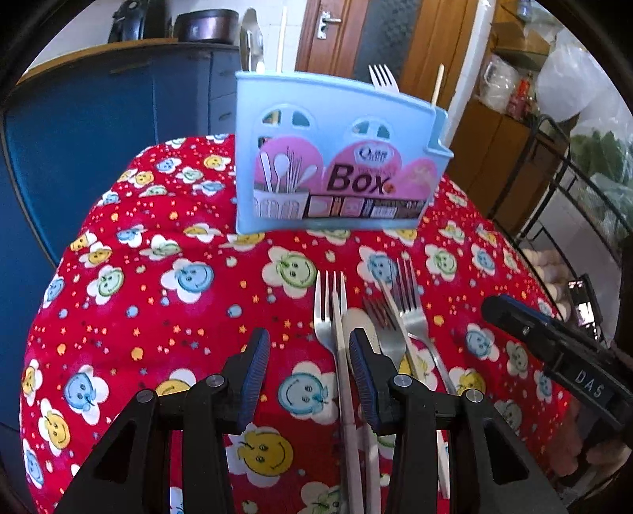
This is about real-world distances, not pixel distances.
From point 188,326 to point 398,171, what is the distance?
19.5 cm

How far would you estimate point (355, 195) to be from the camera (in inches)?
7.58

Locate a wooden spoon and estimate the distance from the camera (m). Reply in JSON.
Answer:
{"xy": [358, 320], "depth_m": 0.159}

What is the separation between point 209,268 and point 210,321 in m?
0.039

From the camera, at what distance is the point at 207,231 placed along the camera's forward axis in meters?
0.212

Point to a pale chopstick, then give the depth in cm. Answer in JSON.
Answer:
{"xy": [343, 380], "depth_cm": 13.2}

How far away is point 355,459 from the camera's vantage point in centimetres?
10.0

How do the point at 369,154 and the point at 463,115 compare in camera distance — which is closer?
the point at 369,154

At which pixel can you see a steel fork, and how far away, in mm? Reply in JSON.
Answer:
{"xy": [326, 316], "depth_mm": 161}

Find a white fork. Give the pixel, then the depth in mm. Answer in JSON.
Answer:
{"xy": [382, 79], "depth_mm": 169}

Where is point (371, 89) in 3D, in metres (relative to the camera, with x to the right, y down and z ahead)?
(0.039, -0.119, 0.125)

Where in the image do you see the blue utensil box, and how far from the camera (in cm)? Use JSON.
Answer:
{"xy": [328, 158], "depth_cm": 16.2}

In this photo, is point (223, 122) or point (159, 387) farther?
point (223, 122)

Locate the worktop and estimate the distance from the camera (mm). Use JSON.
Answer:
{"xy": [119, 316], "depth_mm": 129}

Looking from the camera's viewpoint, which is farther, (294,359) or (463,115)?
(463,115)

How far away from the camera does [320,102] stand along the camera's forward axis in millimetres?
130

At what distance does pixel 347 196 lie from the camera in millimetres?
191

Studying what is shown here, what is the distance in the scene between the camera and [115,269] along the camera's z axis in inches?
5.93

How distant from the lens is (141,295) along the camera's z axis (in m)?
0.141

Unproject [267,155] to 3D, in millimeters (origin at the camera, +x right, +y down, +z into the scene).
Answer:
(-31, -80, 156)

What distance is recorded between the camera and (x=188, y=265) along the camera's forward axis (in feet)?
0.545

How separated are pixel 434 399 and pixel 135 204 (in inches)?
11.99

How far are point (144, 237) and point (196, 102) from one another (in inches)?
33.14
